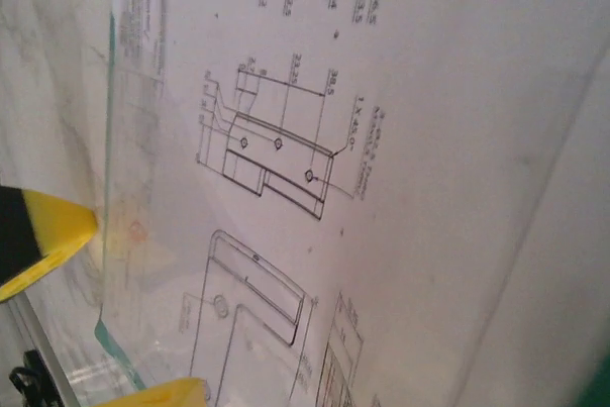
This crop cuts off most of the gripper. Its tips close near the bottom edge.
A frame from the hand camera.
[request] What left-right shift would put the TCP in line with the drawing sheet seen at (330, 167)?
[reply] Maybe 0.4 inches to the right.
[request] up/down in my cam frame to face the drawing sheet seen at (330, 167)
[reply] Direction: up.
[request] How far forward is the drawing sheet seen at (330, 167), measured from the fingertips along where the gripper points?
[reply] Estimated 1.2 inches.
